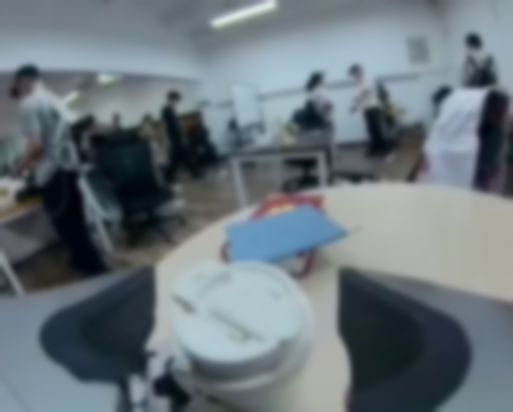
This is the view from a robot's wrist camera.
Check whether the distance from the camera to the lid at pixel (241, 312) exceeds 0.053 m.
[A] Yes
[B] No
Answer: A
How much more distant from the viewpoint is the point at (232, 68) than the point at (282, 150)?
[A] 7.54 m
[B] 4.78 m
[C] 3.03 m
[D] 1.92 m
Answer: C
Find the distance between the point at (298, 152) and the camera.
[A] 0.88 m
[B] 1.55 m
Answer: B
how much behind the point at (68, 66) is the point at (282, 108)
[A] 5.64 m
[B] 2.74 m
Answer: B
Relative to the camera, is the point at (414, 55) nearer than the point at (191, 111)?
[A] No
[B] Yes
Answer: B
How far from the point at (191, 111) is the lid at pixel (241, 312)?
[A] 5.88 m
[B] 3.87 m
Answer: A
